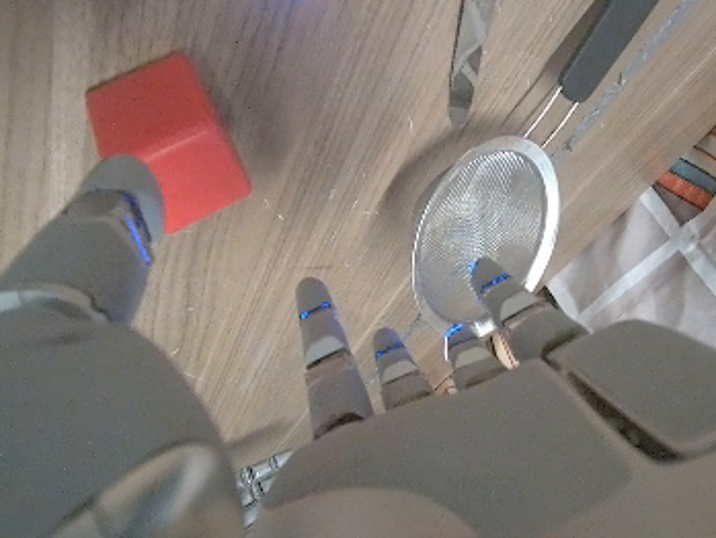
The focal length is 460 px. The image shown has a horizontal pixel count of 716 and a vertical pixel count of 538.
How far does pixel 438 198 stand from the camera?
0.950 feet

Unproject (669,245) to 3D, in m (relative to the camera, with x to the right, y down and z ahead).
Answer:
(0.394, -0.027, 0.542)

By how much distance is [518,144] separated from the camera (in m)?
0.294

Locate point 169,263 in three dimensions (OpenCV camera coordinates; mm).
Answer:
(-108, -2, 282)

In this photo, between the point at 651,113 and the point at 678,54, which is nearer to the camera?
the point at 678,54

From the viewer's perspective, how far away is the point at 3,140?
19.0 cm

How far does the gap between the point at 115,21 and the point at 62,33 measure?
0.017m

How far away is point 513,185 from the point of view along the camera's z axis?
0.329 meters

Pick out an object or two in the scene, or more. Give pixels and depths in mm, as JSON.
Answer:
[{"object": "knife", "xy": [479, 11], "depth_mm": 231}]

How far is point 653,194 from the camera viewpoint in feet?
1.829

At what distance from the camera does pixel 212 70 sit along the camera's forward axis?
203 millimetres

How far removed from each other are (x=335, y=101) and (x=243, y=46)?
55mm

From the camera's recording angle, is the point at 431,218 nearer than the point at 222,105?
No

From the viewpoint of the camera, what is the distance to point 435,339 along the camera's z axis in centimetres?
63.8

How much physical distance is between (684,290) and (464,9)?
1.599 ft

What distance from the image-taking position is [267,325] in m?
0.392

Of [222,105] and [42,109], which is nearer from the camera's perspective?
[42,109]

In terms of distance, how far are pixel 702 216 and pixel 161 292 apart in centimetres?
57.2
